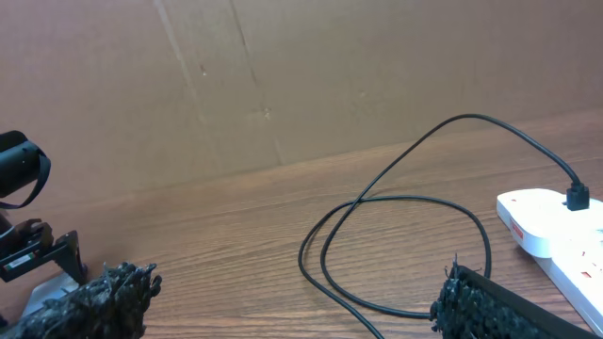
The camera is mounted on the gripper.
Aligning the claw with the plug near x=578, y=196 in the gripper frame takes 23.6 centimeters right and 5.7 centimeters down.
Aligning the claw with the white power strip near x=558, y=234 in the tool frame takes 21.9 centimeters right and 8.6 centimeters down.
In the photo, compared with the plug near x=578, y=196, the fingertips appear lower.
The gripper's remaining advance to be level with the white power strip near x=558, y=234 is 14.0 centimeters.
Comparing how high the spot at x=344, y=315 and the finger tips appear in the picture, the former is lower.
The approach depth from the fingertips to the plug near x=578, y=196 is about 15.3 centimeters.
